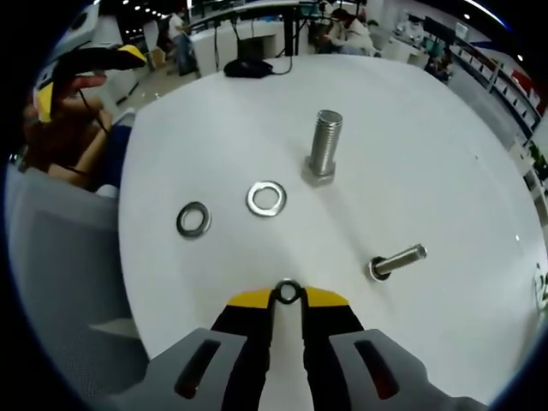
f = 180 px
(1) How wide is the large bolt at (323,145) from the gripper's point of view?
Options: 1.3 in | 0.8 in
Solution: 0.8 in
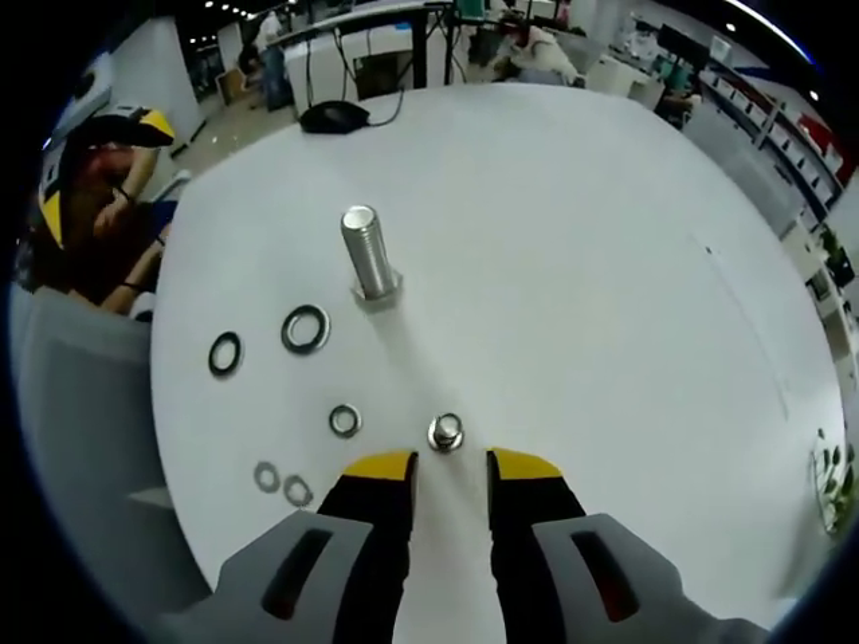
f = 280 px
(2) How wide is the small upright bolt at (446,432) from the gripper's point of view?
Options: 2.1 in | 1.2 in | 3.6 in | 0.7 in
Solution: 0.7 in
